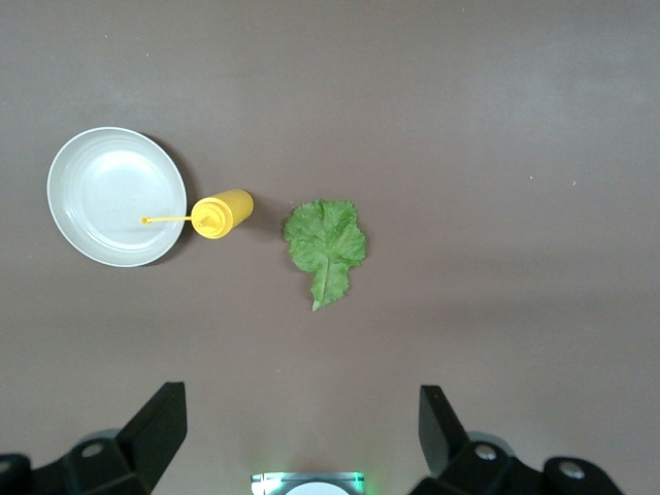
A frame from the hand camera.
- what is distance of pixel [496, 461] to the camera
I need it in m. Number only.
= 0.101
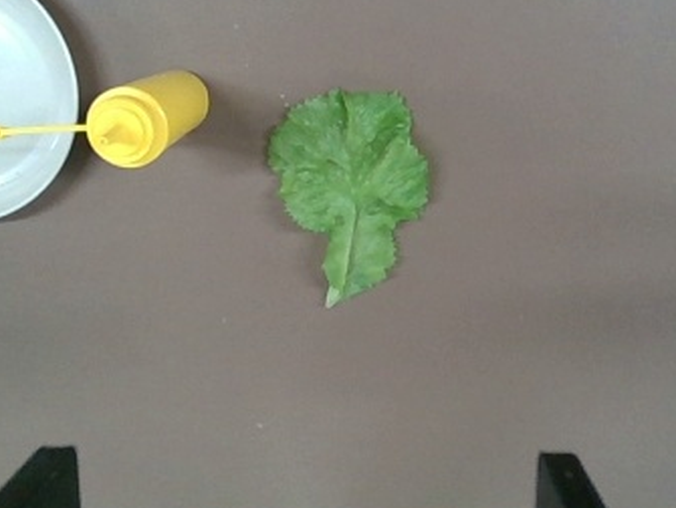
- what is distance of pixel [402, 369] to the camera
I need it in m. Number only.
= 0.646
